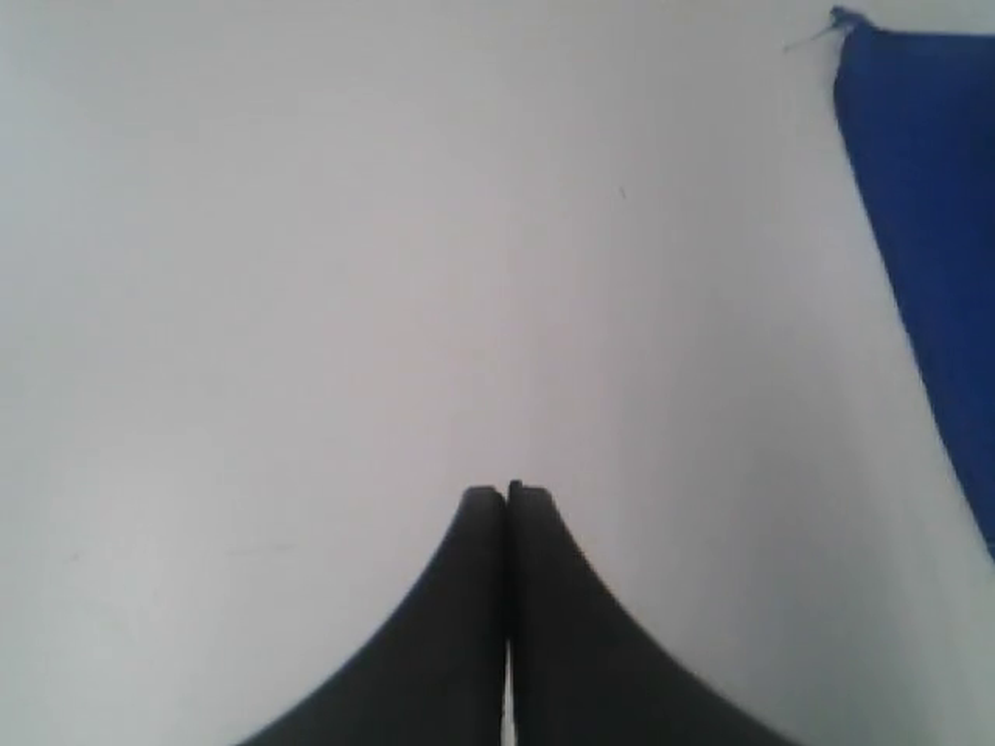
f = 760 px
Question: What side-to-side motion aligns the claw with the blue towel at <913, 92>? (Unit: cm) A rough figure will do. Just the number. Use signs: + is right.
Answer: 22

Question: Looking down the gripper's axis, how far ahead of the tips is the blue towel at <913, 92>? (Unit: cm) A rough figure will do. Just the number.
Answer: 33

